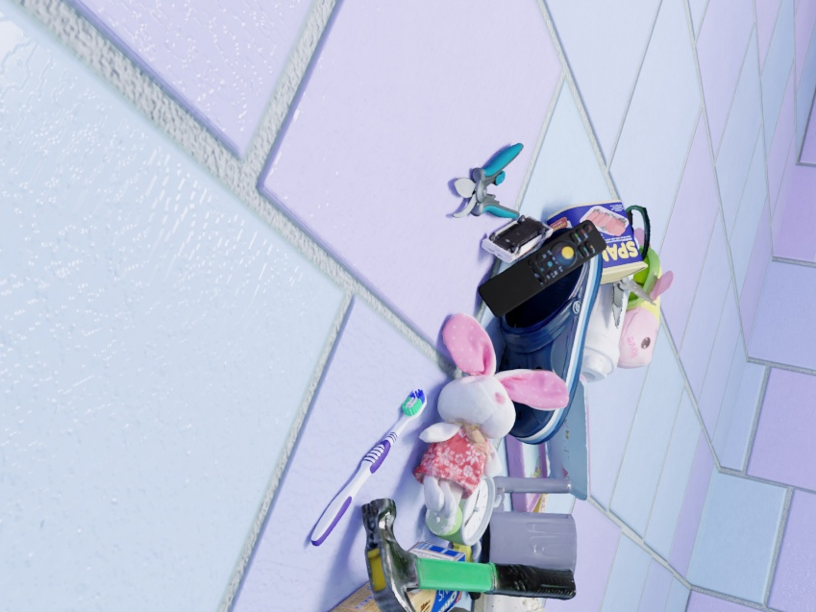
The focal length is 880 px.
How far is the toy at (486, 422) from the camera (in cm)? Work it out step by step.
Opposite edges: (427, 510), (561, 378)
Actual span across the line of sight ~ 19.0 cm
Span in the image = sqrt((561 - 427)**2 + (510 - 378)**2) = 188 px
Distance = focal length * actual span / span in the image = 880 * 19.0 / 188 = 88.9 cm
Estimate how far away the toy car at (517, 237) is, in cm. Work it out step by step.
Opposite edges: (490, 254), (544, 222)
Actual span across the line of sight ~ 6.8 cm
Span in the image = sqrt((544 - 490)**2 + (254 - 222)**2) = 63 px
Distance = focal length * actual span / span in the image = 880 * 6.8 / 63 = 95.0 cm
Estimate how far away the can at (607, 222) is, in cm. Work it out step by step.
Opposite edges: (578, 205), (622, 279)
Actual span across the line of sight ~ 10.7 cm
Span in the image = sqrt((622 - 578)**2 + (279 - 205)**2) = 86 px
Distance = focal length * actual span / span in the image = 880 * 10.7 / 86 = 109.5 cm
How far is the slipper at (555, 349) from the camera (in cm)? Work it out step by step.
Opposite edges: (574, 268), (537, 444)
Actual span across the line of sight ~ 20.3 cm
Span in the image = sqrt((574 - 537)**2 + (444 - 268)**2) = 180 px
Distance = focal length * actual span / span in the image = 880 * 20.3 / 180 = 99.2 cm
